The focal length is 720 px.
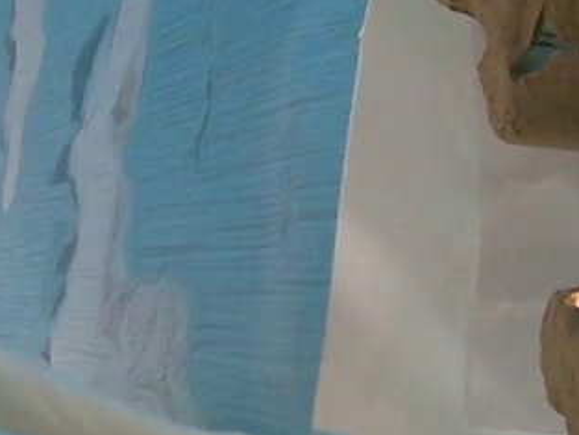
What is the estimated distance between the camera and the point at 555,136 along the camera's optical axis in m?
0.140

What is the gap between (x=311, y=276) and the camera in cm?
9.2

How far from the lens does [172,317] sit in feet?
0.354

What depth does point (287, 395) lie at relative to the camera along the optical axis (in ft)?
0.301

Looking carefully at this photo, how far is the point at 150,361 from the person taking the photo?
4.34 inches

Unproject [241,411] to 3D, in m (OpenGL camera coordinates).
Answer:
(-0.007, -0.026, -0.097)

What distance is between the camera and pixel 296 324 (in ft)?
0.304

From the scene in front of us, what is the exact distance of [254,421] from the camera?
9.5cm

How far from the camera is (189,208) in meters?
0.108

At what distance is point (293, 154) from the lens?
0.096 meters

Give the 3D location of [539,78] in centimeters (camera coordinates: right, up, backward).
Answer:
(4.4, 2.5, -13.4)

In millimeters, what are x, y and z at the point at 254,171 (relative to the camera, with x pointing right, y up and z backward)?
(-5, 6, -100)
